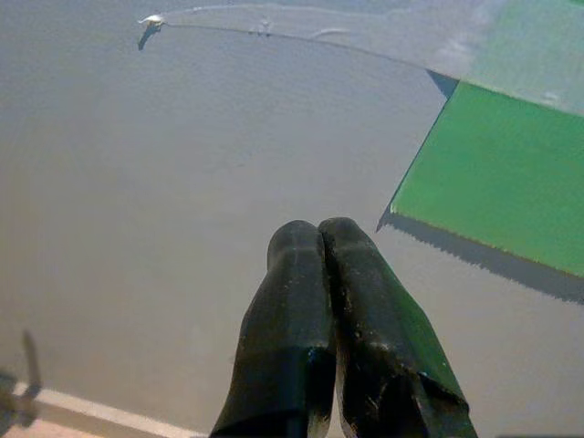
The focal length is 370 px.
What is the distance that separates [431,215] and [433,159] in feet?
0.143

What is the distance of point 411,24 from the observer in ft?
0.617

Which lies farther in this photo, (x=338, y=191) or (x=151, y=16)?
(x=338, y=191)

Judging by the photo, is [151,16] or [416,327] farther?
[151,16]

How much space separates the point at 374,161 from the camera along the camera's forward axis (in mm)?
239

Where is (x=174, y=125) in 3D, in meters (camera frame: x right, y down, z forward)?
(-0.081, -0.061, 0.255)

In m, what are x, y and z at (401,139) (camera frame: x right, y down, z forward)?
(0.067, -0.046, 0.225)

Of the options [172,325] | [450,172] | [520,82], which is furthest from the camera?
[172,325]

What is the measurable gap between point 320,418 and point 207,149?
225 mm

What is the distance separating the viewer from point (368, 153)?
0.775ft

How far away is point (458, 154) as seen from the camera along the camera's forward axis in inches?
8.68

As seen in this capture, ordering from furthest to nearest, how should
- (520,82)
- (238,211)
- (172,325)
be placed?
(172,325)
(238,211)
(520,82)

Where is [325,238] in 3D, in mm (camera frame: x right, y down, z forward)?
(8, 6, 89)

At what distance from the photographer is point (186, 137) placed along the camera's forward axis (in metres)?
0.259

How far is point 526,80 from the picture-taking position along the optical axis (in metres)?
0.188

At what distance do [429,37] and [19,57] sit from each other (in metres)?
0.259

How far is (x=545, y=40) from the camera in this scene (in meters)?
0.175

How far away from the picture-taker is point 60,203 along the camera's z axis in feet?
1.066

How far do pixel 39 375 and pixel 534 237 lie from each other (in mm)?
709

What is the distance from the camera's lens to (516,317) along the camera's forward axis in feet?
0.971

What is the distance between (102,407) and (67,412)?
7.3 centimetres

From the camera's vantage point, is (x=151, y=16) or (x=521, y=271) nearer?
(x=151, y=16)
